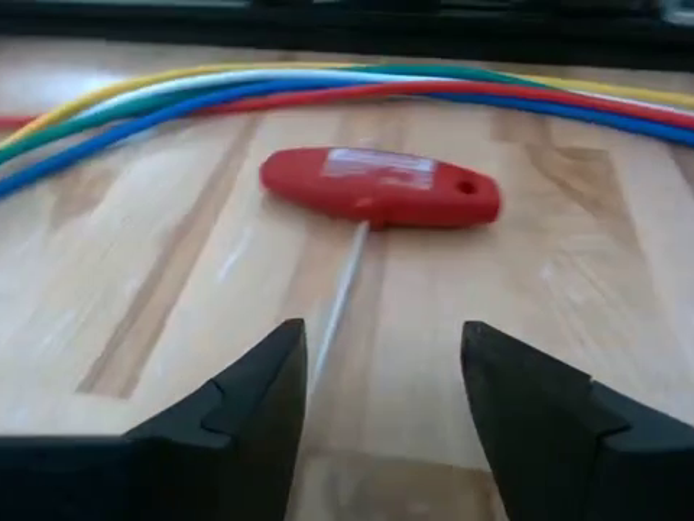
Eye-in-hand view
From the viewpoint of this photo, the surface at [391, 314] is 11.8cm away.
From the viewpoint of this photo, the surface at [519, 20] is 20.6cm away.
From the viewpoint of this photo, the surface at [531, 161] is 16.1cm away.
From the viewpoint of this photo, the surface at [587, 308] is 11.8cm away.
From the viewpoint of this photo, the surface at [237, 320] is 11.3cm away.
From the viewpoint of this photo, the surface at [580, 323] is 11.5cm away.
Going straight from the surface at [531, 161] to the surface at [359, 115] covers 6.5cm.
